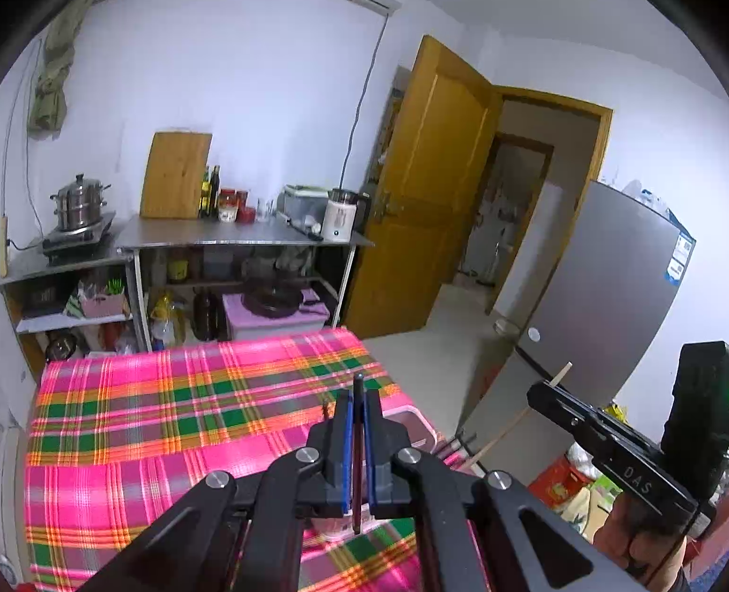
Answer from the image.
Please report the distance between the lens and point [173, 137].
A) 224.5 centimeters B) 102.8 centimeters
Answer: B
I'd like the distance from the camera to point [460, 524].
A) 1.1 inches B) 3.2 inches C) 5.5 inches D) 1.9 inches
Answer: D
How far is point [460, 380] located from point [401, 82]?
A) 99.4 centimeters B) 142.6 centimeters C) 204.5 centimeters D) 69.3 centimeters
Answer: C
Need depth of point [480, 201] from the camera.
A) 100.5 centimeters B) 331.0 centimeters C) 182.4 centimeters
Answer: B
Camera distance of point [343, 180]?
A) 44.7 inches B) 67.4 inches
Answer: B
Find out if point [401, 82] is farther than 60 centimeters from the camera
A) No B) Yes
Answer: B
